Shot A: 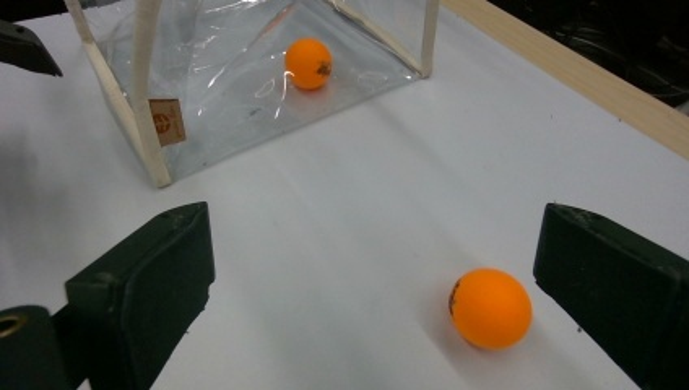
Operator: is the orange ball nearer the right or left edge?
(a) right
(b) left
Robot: a
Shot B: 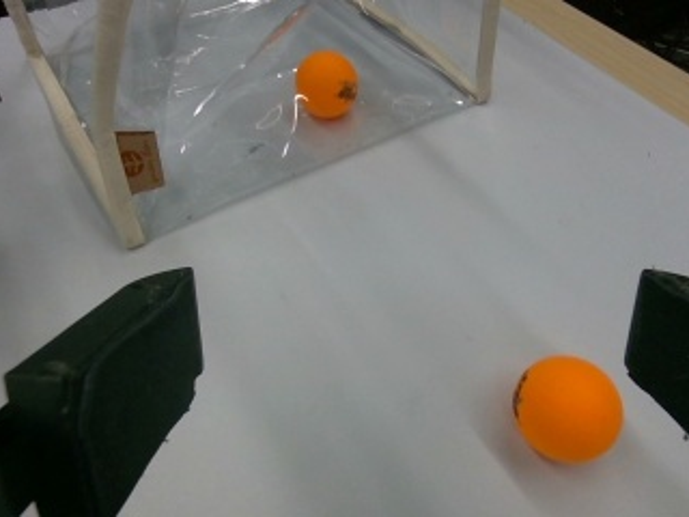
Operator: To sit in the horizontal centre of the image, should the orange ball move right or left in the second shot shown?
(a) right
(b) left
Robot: b
